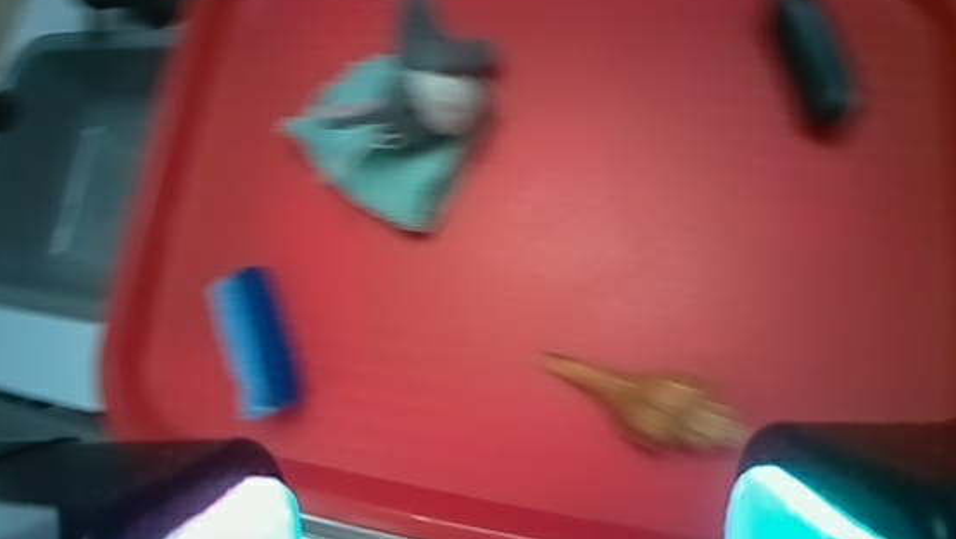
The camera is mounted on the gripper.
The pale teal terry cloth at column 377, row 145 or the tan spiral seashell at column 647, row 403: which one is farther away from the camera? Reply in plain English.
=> Of the pale teal terry cloth at column 377, row 145 and the tan spiral seashell at column 647, row 403, the one farther from the camera is the pale teal terry cloth.
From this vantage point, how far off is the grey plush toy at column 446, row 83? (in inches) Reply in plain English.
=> The distance between the lens and the grey plush toy at column 446, row 83 is 12.3 inches.
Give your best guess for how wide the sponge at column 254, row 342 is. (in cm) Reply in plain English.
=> From the image, the width of the sponge at column 254, row 342 is estimated at 3.2 centimetres.
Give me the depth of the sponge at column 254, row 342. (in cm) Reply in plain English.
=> The estimated depth of the sponge at column 254, row 342 from the camera is 30.2 centimetres.
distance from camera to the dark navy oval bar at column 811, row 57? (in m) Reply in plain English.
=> The dark navy oval bar at column 811, row 57 sits 0.288 metres from the camera.
